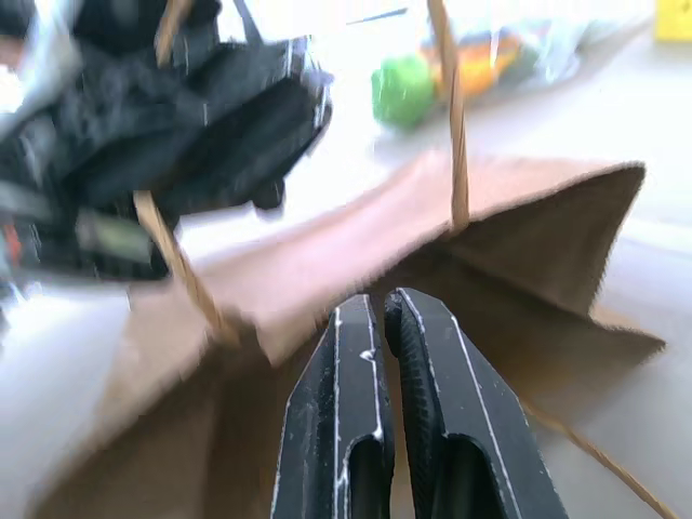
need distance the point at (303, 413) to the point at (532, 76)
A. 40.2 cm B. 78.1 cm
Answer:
A.
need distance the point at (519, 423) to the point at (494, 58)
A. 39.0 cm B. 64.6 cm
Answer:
A.
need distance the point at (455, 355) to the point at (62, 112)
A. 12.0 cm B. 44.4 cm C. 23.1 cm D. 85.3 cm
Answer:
A.
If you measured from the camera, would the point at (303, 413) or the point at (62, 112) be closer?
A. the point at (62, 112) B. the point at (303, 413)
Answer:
B.
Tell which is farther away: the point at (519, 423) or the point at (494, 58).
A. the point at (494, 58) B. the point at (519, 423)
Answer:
A.
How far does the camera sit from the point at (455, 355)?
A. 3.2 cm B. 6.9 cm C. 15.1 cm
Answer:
B.
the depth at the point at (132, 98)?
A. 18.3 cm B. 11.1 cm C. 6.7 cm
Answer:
B.
